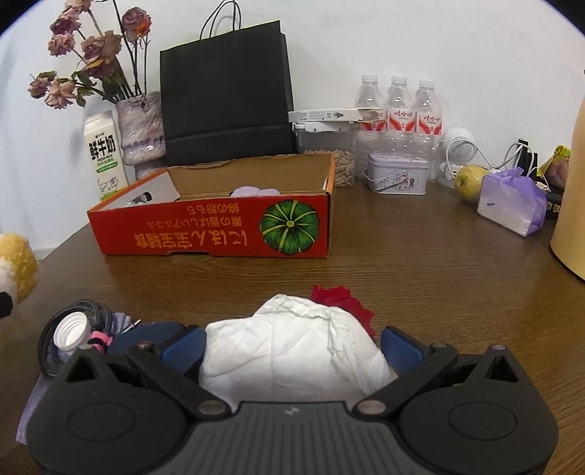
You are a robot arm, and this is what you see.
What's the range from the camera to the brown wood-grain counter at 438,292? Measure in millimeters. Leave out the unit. 221
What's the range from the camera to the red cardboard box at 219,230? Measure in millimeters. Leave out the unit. 278
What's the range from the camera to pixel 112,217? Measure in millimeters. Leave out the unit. 288
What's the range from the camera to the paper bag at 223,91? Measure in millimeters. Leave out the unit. 405
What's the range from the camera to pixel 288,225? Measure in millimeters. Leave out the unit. 263
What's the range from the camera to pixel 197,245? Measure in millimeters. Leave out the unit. 293
